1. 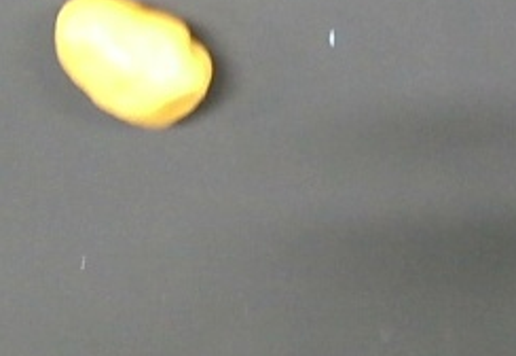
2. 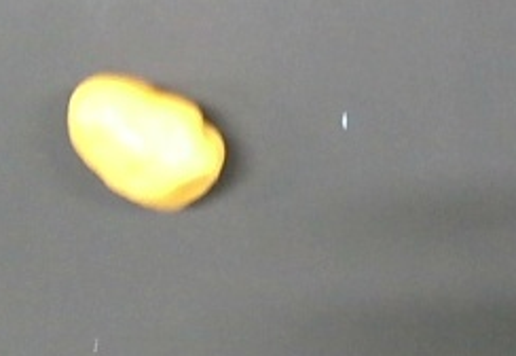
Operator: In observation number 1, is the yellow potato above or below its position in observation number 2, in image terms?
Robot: above
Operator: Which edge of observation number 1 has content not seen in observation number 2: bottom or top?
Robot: bottom
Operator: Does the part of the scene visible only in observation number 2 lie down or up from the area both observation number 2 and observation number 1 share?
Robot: up
